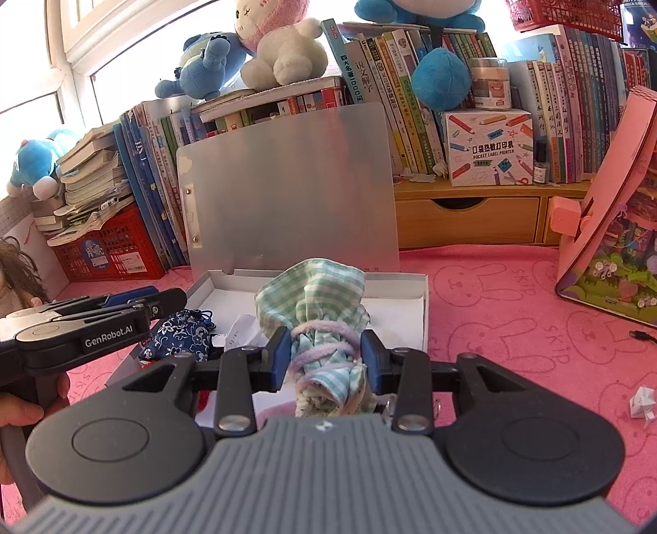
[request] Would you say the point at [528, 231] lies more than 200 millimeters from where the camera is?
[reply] yes
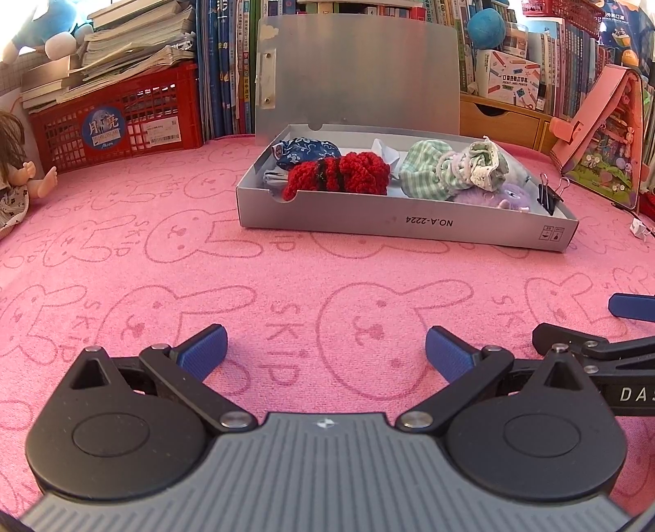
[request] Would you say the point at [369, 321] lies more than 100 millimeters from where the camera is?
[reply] yes
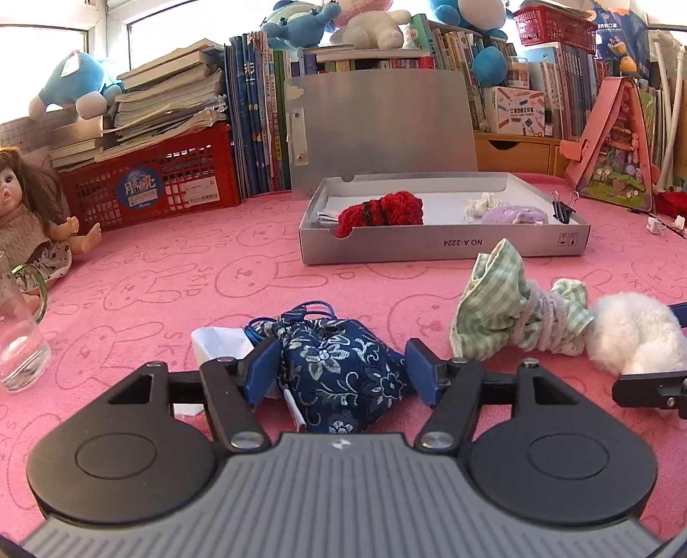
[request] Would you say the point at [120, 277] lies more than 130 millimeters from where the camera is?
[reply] yes
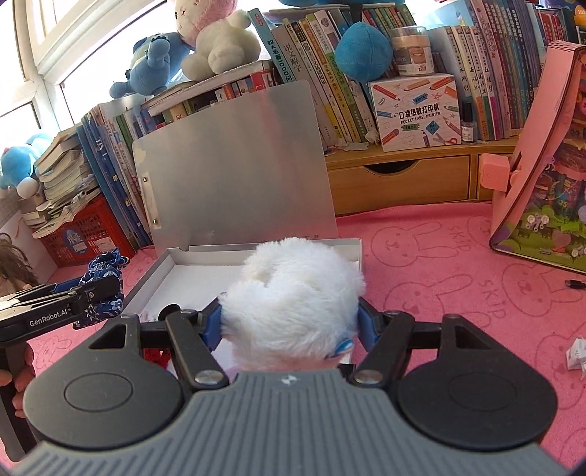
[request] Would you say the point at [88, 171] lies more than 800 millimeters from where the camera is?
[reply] no
